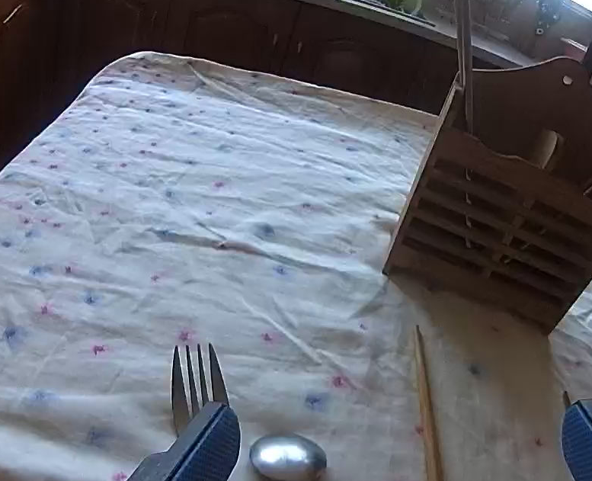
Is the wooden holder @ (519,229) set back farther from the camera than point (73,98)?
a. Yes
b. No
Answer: b
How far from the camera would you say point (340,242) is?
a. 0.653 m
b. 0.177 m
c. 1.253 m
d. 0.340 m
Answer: d
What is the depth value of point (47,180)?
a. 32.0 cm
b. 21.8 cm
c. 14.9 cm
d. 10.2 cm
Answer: a
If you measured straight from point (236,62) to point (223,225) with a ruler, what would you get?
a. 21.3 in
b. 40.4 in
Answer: b
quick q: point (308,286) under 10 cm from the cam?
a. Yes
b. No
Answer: b
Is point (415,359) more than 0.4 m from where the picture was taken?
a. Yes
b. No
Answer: b
